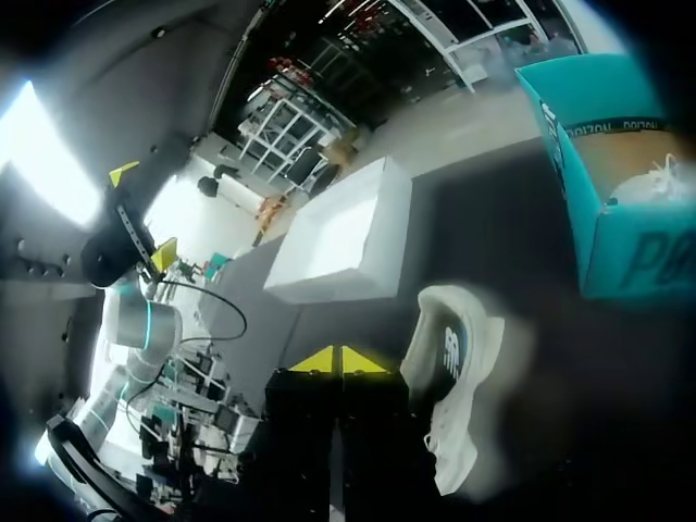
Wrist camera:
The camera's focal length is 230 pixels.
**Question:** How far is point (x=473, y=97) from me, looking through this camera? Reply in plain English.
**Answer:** I'd estimate 1.64m.

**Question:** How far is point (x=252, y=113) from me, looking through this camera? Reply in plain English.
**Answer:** I'd estimate 3.44m.

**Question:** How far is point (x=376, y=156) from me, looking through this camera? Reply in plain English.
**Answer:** I'd estimate 2.64m.

